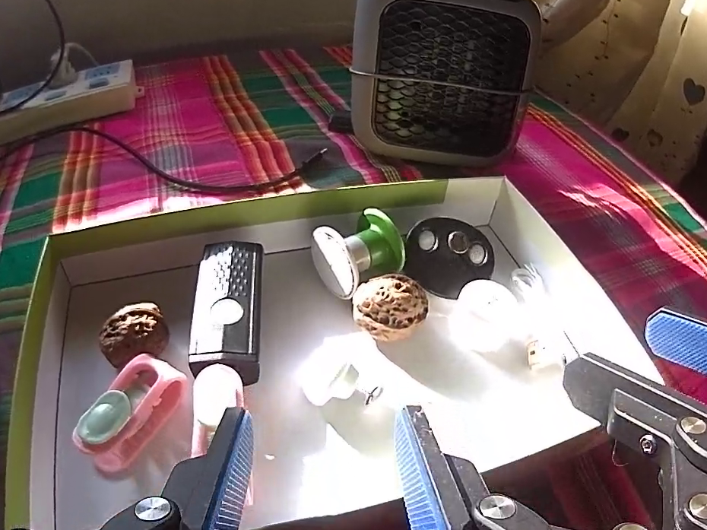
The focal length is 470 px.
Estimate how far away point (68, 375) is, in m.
0.180
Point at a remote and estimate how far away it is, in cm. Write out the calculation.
Pixel: (227, 280)
Endpoints: (193, 311), (259, 314)
Apparent span = √((259 - 193)² + (314 - 311)²) = 66 px
Physical span ≈ 2.6 cm
Distance from the camera = focal length × physical span / apparent span = 470 × 2.6 / 66 = 18.5 cm
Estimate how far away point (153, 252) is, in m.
0.214
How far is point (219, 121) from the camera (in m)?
0.340
